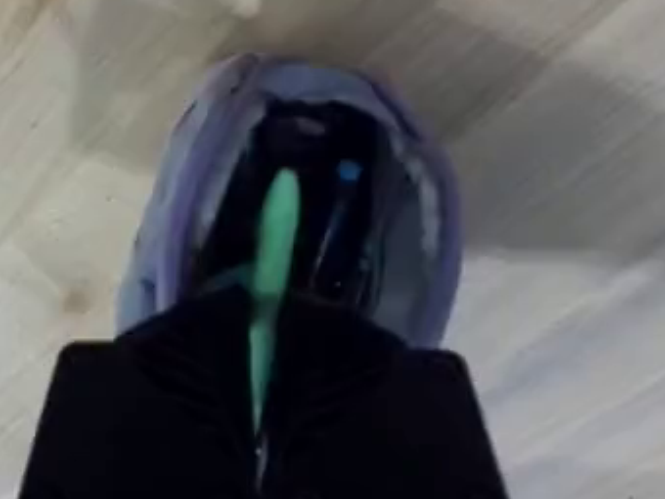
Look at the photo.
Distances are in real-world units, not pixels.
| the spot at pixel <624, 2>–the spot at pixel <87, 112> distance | 193 mm |
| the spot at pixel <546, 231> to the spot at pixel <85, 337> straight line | 198 mm |
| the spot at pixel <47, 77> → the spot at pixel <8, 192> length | 52 mm |
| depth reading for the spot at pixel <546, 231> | 290 mm |
